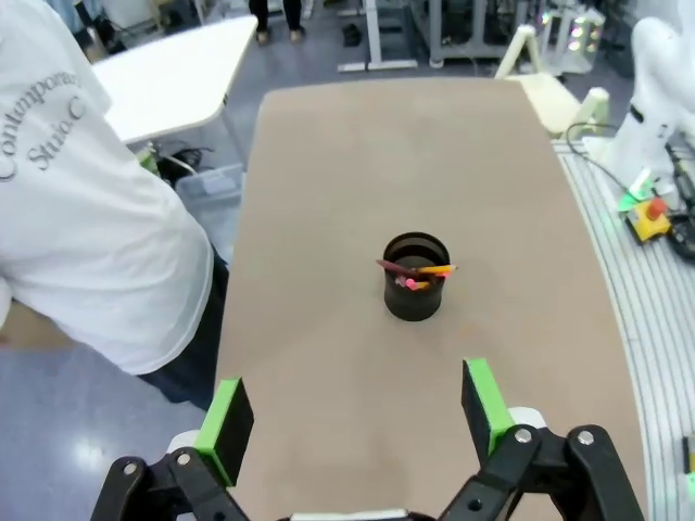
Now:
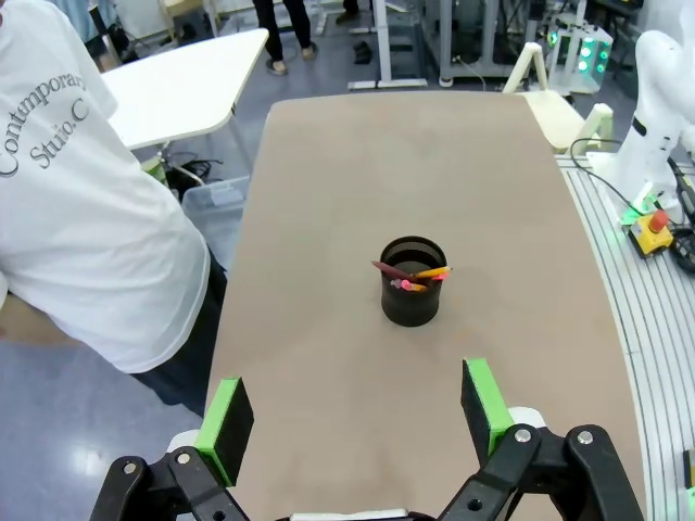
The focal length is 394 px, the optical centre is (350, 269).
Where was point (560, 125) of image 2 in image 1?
[555, 108]
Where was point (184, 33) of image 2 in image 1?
[170, 20]
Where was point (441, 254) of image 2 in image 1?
[444, 249]
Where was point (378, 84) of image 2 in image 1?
[368, 66]
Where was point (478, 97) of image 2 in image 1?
[472, 82]
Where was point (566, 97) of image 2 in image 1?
[558, 77]
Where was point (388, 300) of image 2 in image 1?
[391, 296]
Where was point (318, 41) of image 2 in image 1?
[306, 25]
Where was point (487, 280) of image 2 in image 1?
[487, 272]
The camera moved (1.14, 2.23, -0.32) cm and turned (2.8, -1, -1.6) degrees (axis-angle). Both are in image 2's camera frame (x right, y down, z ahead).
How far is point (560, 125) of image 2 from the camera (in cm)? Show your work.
In image 1: (555, 108)
Lens distortion: too large to triangulate
Depth ≈ 104.4 cm
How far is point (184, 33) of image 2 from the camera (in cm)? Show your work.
In image 1: (170, 20)
Lens distortion: too large to triangulate
Depth ≈ 305.2 cm
